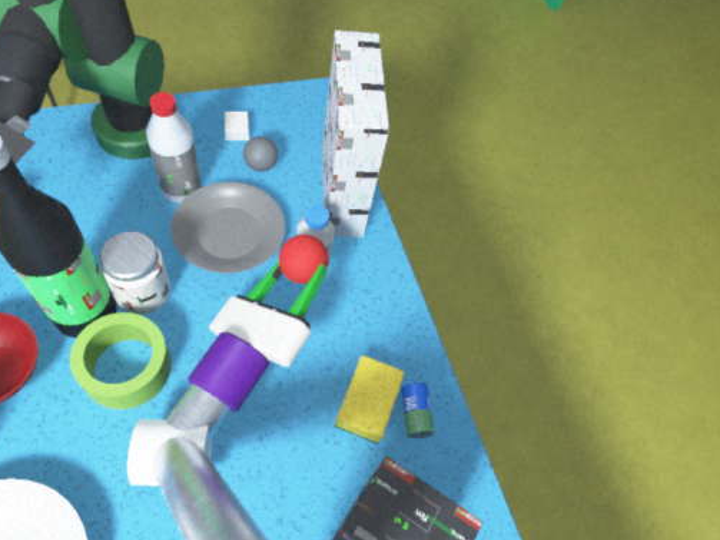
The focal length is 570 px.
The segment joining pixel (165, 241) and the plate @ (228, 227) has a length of 3.5 inches.
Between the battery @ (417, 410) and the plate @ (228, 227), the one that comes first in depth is the battery.
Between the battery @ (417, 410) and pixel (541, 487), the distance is 38.8 inches.
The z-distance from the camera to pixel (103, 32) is 27.4 inches.
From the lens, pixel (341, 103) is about 26.3 inches away.
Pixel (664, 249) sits 77.4 inches from the camera.
